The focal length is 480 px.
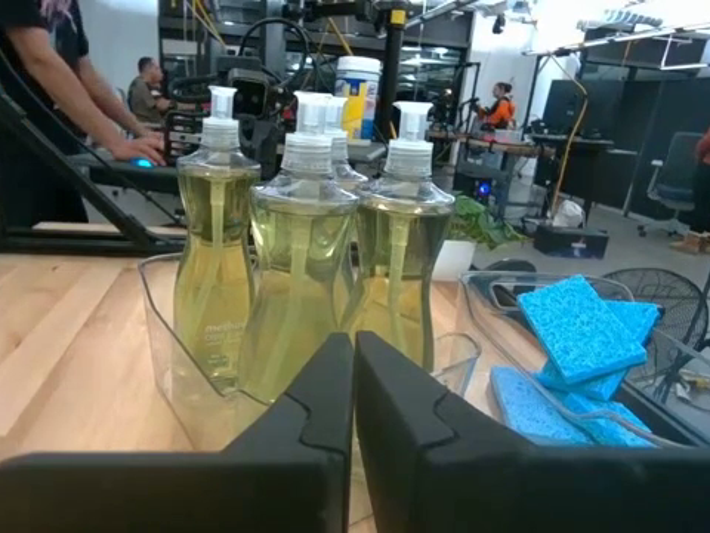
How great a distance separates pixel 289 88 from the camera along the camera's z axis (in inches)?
23.43

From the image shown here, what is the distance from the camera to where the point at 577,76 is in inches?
198.50

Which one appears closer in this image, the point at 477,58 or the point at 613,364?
the point at 613,364

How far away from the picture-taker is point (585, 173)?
15.657ft

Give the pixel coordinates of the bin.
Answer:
[457,364]

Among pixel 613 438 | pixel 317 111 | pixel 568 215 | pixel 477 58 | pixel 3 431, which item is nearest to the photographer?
pixel 317 111

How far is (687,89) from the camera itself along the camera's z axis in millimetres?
4986

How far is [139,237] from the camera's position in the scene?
71.1 cm

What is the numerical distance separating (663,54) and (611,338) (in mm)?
5741

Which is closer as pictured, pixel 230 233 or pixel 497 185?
pixel 230 233

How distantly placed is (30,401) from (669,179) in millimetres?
5661

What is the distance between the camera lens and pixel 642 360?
40.4cm

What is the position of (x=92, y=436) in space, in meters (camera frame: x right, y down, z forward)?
(-0.195, 0.126, 0.337)

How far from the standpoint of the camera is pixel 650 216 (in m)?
5.26

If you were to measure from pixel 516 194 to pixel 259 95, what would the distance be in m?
5.20

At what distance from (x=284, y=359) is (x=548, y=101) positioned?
5380 millimetres

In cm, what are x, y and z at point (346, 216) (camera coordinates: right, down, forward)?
(-0.5, -2.6, 25.7)

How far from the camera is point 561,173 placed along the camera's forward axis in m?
4.70
